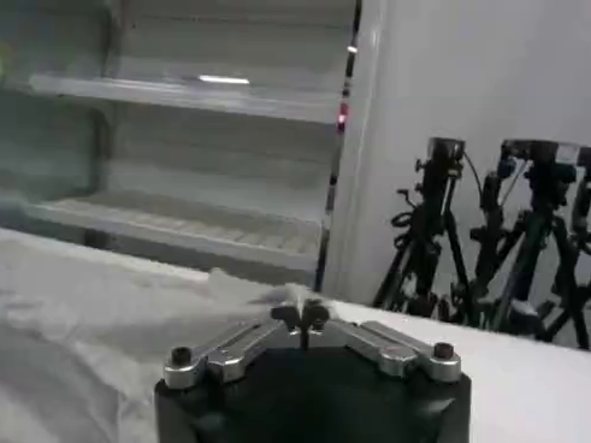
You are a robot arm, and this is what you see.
Can you tell how far the grey cloth at column 46, row 301 is from the camera in cm? Number only.
=> 45
Which one is less deep in the scene, the spot at pixel column 131, row 271 or the spot at pixel column 117, row 71?
=> spot at pixel column 131, row 271
What's the camera's distance to the spot at pixel column 29, row 231 in cm? Number only.
=> 120
Is it the spot at pixel column 427, row 283 or the spot at pixel column 113, row 52 that's closer to the camera?
=> spot at pixel column 427, row 283
